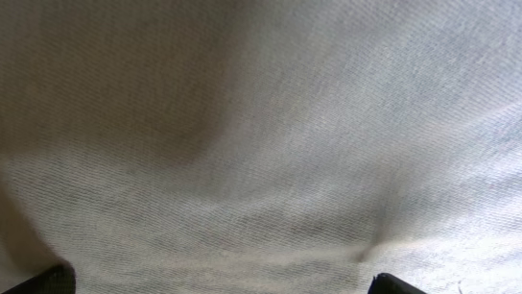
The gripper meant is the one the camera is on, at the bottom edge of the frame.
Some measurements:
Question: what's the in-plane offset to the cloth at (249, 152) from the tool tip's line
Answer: Right: 0.8cm / up: 4.1cm

